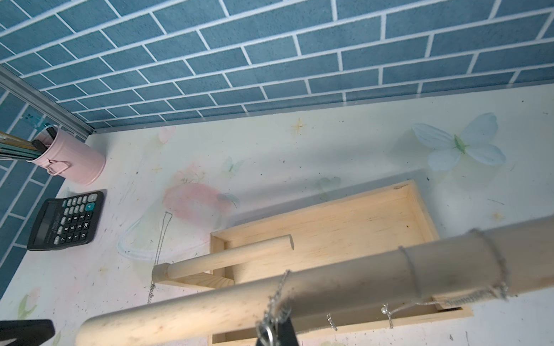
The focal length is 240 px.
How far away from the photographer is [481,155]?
0.344m

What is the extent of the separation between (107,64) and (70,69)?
0.114 meters

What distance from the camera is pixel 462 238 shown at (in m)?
0.094

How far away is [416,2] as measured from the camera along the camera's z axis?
324mm

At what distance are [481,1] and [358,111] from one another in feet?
0.625

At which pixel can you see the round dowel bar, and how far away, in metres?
(332, 285), 0.096 metres

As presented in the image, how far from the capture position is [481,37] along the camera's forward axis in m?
0.345

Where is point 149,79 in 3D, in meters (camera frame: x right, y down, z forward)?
(-0.278, -0.189, 0.527)

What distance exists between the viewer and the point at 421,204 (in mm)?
310

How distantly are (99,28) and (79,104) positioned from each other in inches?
12.23

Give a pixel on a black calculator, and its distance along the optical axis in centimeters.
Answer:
[64,220], 52.9 centimeters

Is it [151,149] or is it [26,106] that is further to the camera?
[26,106]

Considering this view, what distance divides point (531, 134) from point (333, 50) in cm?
29.3

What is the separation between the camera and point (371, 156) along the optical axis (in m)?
0.396

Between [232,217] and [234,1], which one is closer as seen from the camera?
[234,1]

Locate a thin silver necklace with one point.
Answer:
(279,291)

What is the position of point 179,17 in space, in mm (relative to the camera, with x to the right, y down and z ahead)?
(-158, -233, 398)

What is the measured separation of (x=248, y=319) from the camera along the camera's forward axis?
0.101 metres

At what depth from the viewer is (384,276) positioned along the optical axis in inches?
3.62

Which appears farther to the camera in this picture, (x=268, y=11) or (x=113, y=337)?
(x=268, y=11)
